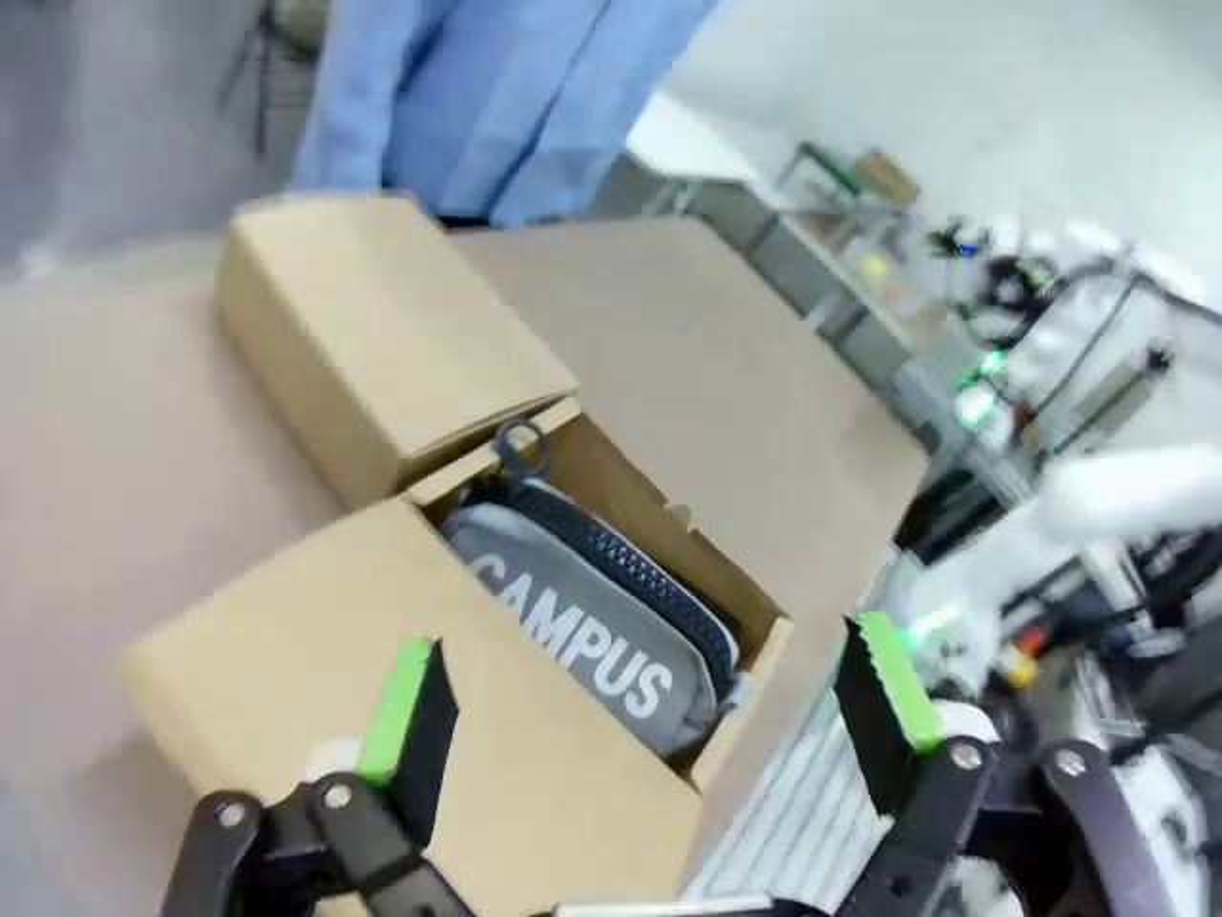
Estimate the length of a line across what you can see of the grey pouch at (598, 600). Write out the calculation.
True size ~ 20.8 cm
Opposite edges: (483, 480), (715, 723)
Size in the image = sqrt((715 - 483)**2 + (723 - 480)**2) = 336 px
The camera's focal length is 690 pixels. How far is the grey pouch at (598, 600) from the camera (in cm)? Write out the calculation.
Depth = focal length * true size / size in the image = 690 * 20.8 / 336 = 42.7 cm
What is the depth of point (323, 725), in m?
0.252
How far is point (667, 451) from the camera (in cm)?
69.6
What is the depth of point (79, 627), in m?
0.302
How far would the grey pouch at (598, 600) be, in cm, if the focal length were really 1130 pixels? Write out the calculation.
Depth = focal length * true size / size in the image = 1130 * 20.8 / 336 = 70.0 cm
